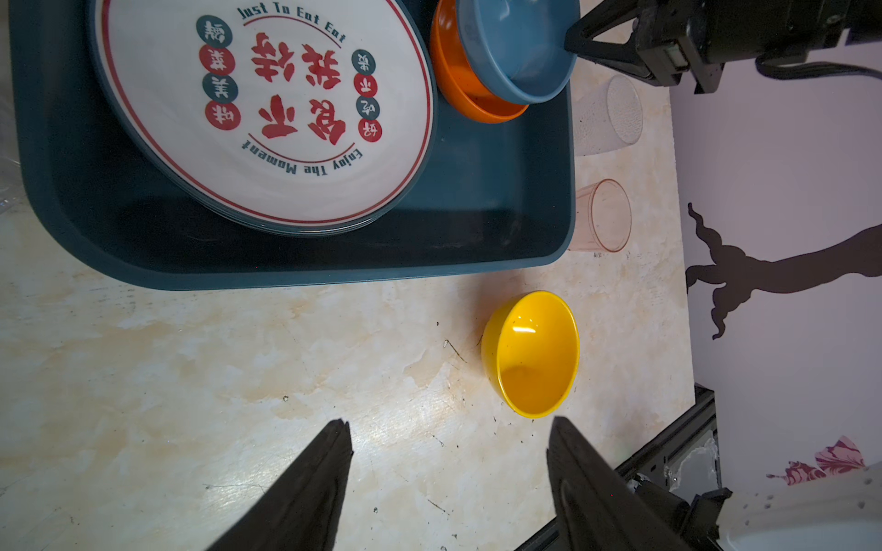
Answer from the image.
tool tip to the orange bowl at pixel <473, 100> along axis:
23 centimeters
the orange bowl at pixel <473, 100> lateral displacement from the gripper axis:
Right 3 centimeters
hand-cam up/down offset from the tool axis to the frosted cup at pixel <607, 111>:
Up 8 centimeters
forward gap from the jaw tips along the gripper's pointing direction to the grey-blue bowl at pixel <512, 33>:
25 centimeters
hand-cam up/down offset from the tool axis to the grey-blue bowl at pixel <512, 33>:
Up 13 centimeters
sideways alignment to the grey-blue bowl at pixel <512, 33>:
Right 6 centimeters
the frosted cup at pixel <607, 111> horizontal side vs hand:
Right
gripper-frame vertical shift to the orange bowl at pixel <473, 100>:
Up 9 centimeters
